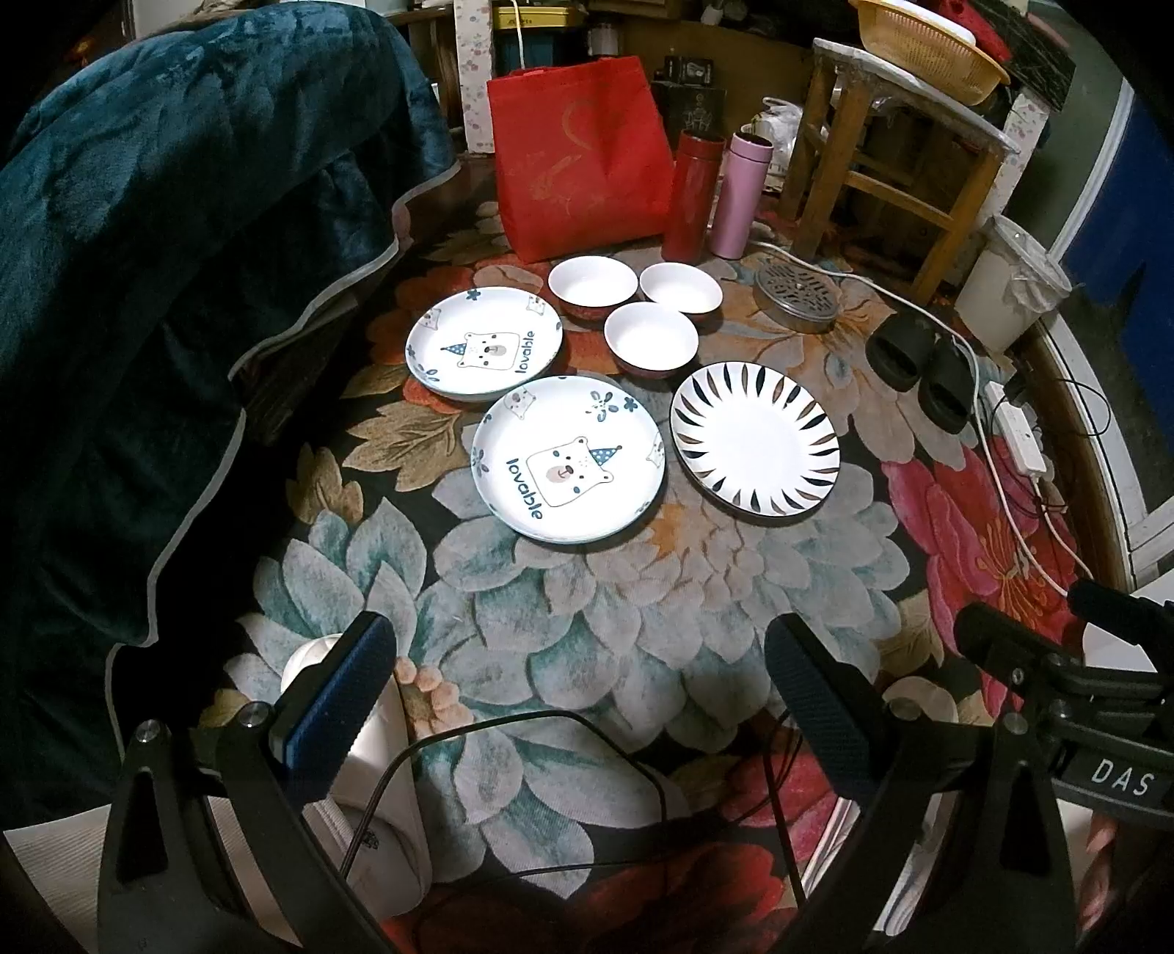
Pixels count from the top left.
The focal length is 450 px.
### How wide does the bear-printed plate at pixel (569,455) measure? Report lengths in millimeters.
187 mm.

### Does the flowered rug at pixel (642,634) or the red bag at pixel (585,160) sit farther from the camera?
The red bag.

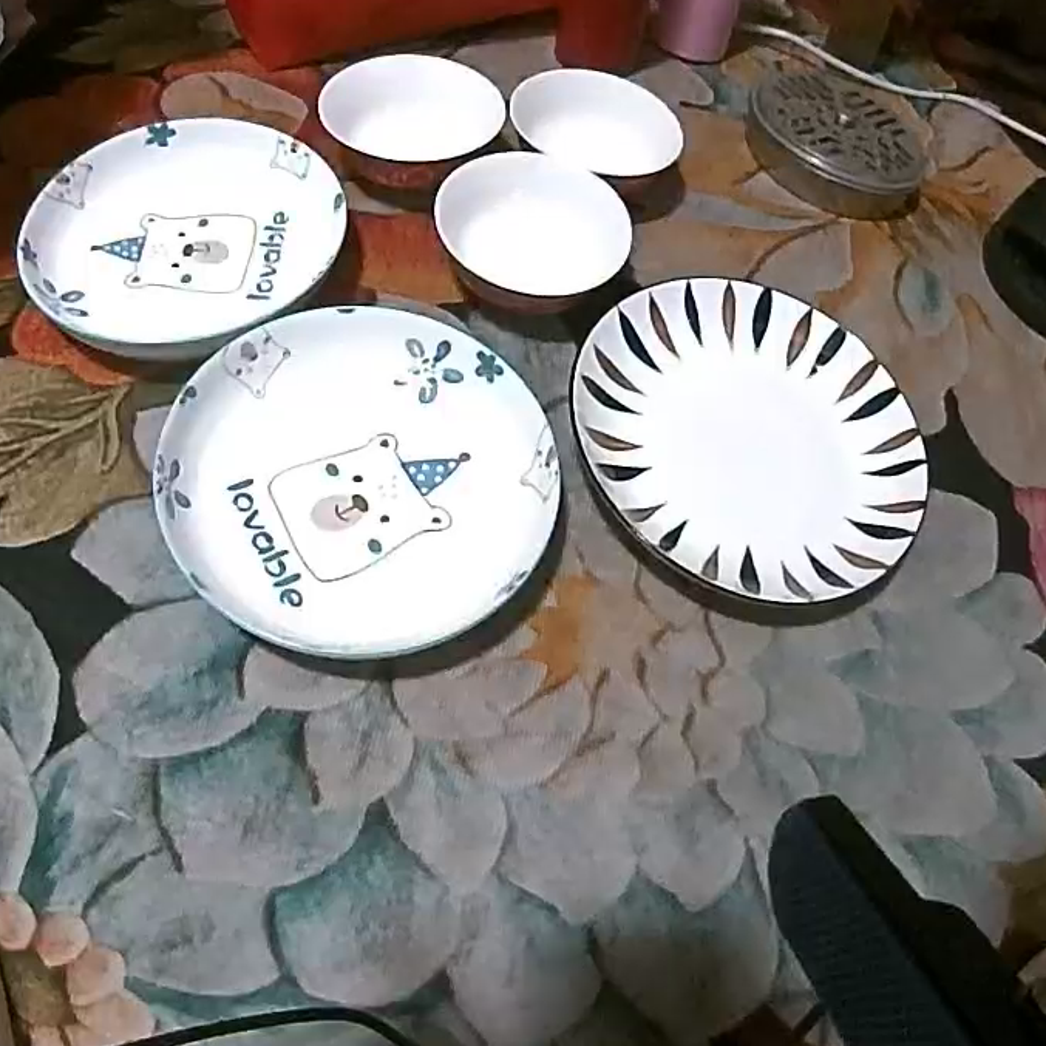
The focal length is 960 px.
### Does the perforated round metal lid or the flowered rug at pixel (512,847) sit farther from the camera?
The perforated round metal lid.

